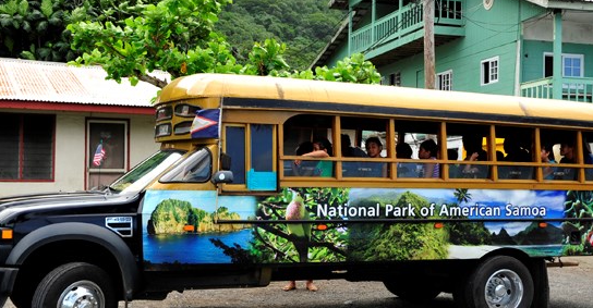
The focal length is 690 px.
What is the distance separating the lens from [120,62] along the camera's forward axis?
1252cm

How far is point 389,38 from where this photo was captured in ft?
78.8

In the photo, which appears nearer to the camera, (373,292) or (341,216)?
(341,216)

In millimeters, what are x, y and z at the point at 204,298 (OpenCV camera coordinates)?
(-1278, 2012, 9604)

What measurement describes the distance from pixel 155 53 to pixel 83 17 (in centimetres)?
1173

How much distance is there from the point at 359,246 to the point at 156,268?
219 centimetres

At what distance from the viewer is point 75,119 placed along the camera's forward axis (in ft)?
54.2

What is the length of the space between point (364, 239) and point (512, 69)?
13.7 meters

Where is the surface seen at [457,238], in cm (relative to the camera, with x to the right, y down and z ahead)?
(187, 99, 800)

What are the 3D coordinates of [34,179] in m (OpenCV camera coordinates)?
(-6.09, 0.58, 16.18)

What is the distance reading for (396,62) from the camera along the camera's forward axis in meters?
26.2

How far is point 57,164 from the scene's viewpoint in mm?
16323

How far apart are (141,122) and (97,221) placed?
10714 mm

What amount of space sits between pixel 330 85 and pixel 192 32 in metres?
5.60

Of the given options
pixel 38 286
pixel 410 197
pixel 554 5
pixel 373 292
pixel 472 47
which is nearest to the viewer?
pixel 38 286

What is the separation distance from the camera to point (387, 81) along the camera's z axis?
27.3 meters

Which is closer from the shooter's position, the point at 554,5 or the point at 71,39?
the point at 554,5

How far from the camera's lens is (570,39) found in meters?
19.9

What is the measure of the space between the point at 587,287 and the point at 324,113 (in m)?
6.53

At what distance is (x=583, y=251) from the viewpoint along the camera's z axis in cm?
860

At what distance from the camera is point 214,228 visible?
7.02 metres

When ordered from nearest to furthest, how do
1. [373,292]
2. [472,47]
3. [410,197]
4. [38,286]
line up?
[38,286]
[410,197]
[373,292]
[472,47]
